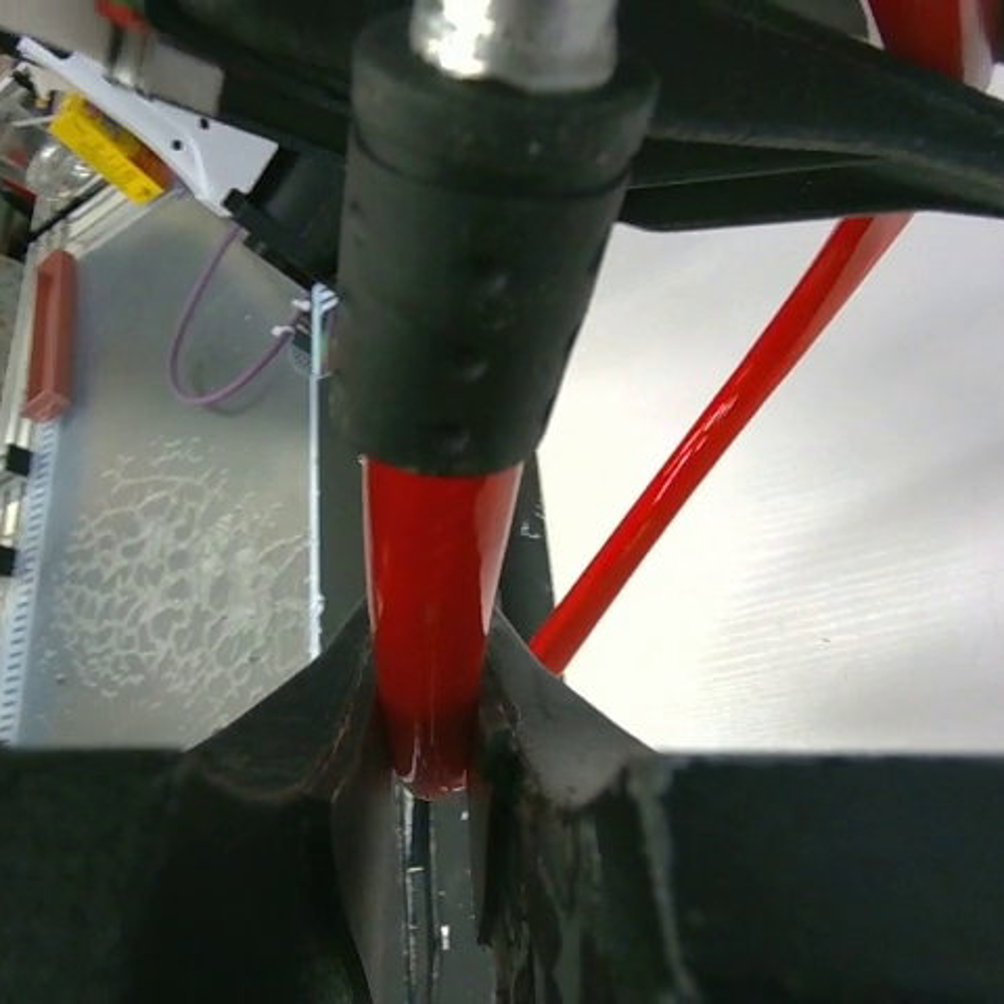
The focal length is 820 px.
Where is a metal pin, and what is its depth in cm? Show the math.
Position in the image: (513, 32)
Edge pixels: (411, 47), (615, 47)
Size in pixels = 615 − 411 = 204 px
Physical size ≈ 1.3 cm
Distance = focal length × physical size ÷ size in pixels = 820 × 1.3 ÷ 204 = 5.2 cm
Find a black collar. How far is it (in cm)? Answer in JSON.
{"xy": [482, 252], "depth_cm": 5.5}
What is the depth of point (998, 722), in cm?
31.5
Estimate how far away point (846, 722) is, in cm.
34.5
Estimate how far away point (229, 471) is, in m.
0.63
